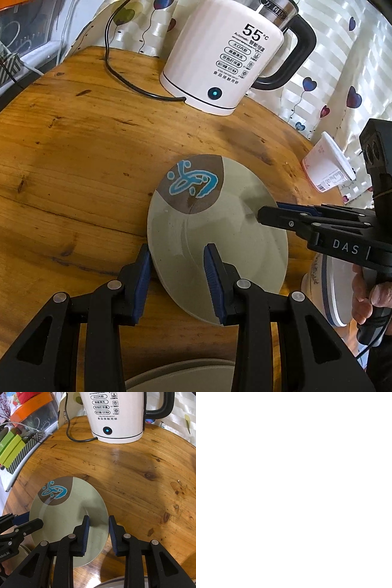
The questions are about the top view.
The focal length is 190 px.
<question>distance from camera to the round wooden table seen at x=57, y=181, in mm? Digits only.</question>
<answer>119</answer>
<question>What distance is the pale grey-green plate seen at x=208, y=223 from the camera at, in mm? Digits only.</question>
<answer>152</answer>
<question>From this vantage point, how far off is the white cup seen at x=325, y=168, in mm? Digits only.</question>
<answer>297</answer>
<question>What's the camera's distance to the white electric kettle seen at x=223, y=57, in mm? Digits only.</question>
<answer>190</answer>
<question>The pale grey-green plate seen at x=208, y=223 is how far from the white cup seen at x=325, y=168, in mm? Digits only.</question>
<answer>297</answer>
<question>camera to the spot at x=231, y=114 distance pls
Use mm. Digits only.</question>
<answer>303</answer>
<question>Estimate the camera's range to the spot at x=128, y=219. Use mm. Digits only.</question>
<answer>135</answer>
